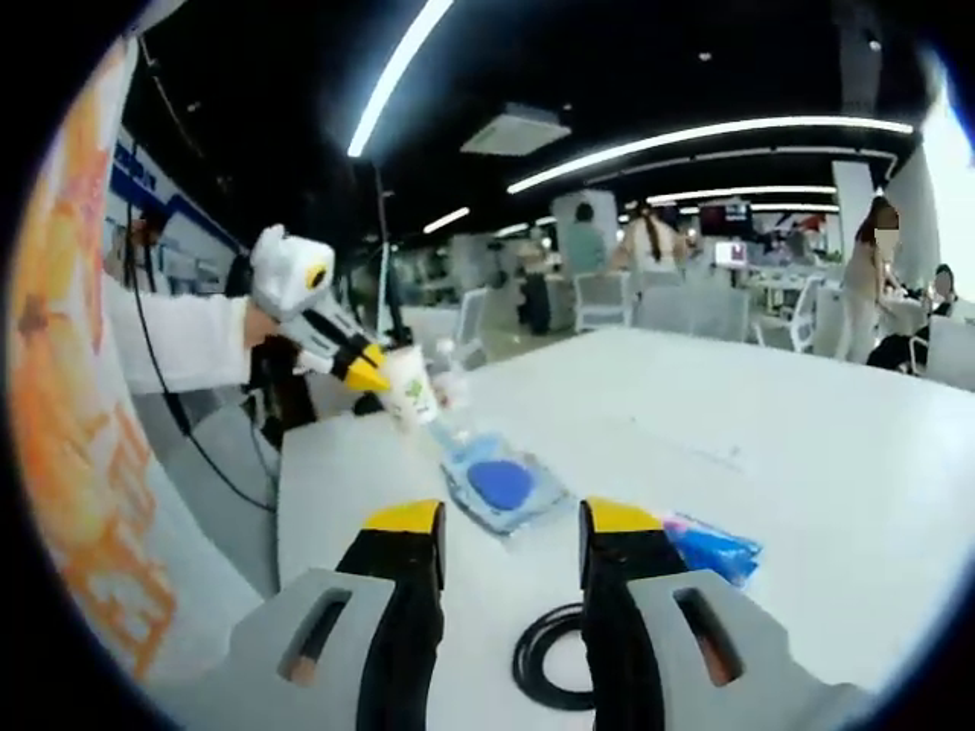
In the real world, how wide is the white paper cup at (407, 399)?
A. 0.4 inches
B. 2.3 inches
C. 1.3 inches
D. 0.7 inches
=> B
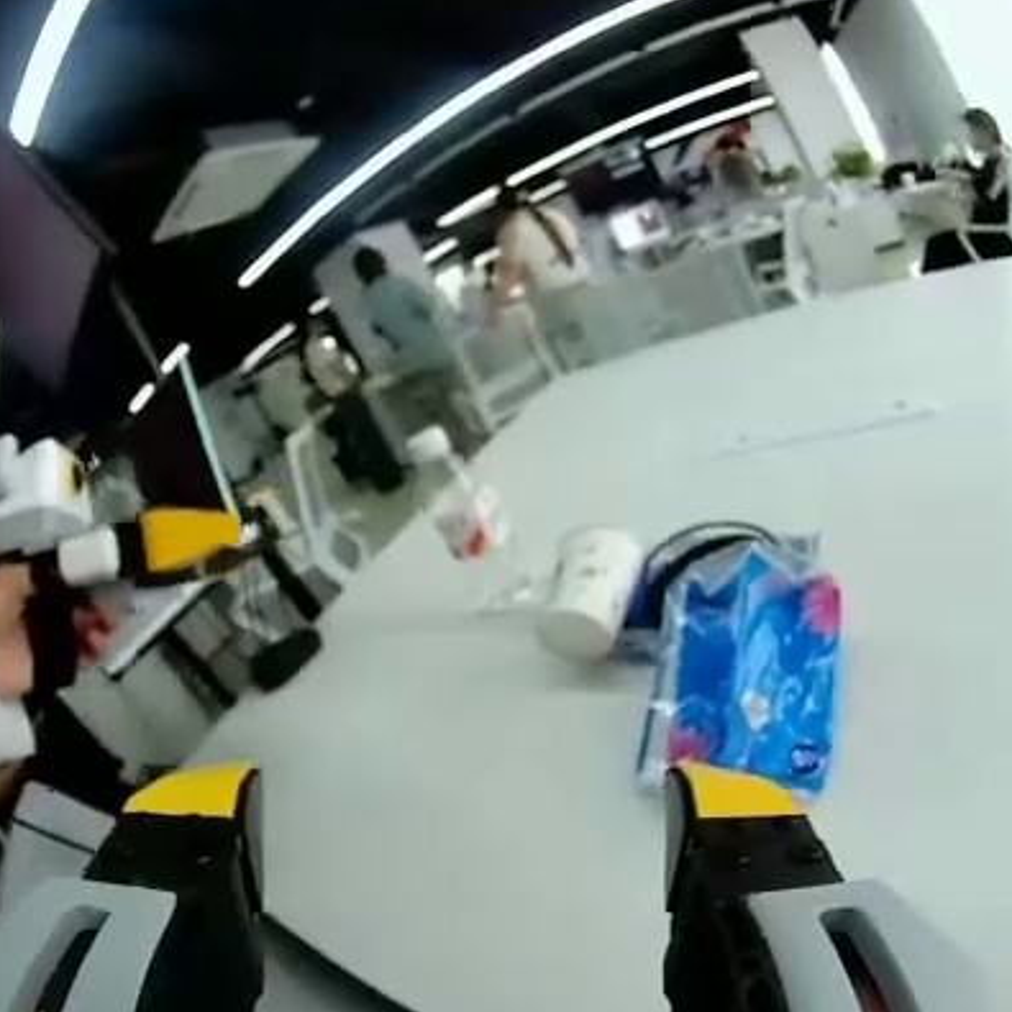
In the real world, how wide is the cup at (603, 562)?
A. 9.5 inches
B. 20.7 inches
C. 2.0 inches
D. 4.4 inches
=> C
